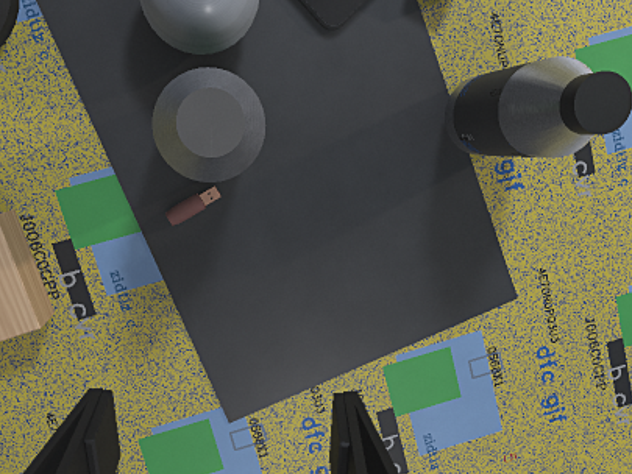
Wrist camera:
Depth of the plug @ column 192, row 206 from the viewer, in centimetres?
40.9 centimetres
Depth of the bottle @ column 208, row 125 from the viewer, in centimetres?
27.7 centimetres
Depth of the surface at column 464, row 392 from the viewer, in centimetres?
47.8 centimetres
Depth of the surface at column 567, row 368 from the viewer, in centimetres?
49.0 centimetres
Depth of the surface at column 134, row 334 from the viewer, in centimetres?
42.9 centimetres
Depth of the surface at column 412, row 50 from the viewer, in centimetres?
43.4 centimetres
